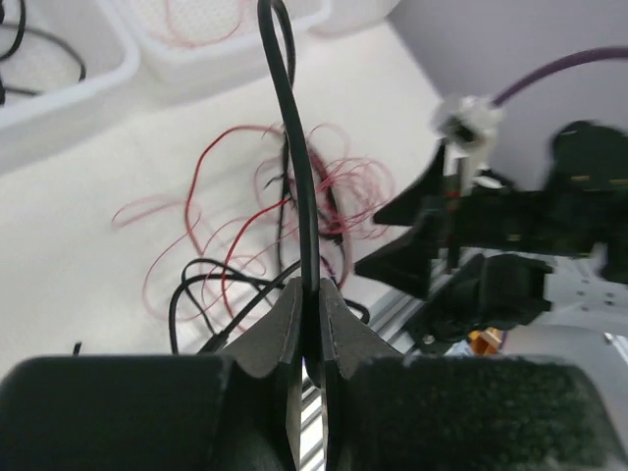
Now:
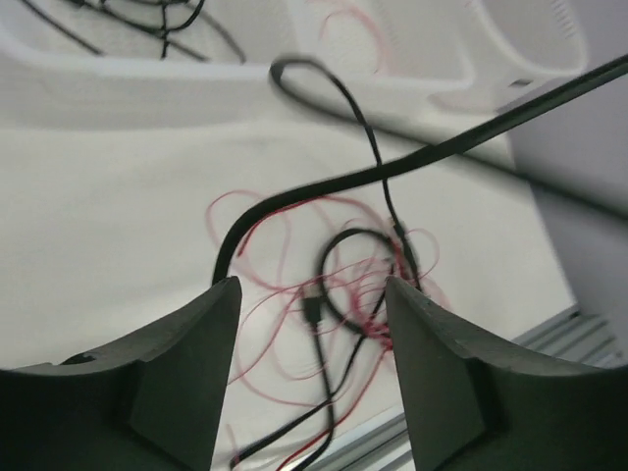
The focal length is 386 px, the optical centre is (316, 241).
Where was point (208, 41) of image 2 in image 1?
[46, 56]
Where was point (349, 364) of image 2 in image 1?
hidden
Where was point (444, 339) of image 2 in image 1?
on the gripper
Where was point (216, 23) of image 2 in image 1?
[47, 33]
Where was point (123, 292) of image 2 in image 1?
[47, 326]
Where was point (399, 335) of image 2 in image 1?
on the gripper
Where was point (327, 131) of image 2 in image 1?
[203, 107]
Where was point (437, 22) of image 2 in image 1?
out of view
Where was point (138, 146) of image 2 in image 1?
[13, 190]
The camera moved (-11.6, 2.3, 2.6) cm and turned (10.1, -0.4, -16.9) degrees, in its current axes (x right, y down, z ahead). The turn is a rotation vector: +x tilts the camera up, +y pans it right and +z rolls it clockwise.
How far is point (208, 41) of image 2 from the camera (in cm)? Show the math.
Match in image 1: (46, 56)
Lens distortion: small
With the camera's turn undone = (46, 56) rotated by (-10.1, 0.4, 16.9) degrees = (121, 71)
Parallax in x = 121 - 208 = -87 px
Pixels from centre = 121 - 316 = -195 px
Depth = (focal length × move right - pixels from centre × move ahead) / parallax = (386 × (-11.6) - (-195) × 2.6) / (-87) = (-4477.6 - (-507)) / (-87) = -3970.6 / (-87) = 45.6 cm
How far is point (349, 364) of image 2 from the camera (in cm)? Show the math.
Match in image 1: hidden, so can't triangulate
Depth by eye ≈ 42.6 cm
